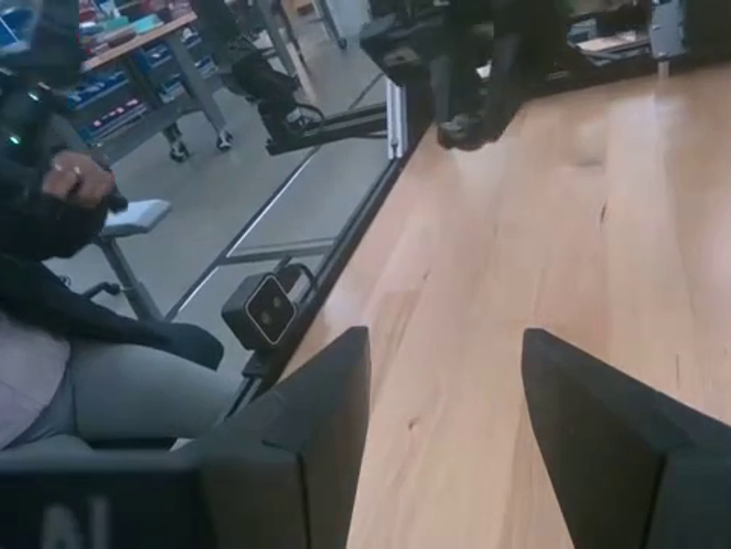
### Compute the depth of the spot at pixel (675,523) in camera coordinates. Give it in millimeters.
around 55 mm

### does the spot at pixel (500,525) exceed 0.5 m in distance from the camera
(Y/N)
N

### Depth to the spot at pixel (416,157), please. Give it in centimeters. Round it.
around 63 cm

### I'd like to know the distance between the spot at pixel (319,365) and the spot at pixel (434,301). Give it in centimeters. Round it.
around 31 cm

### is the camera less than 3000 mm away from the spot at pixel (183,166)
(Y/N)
N

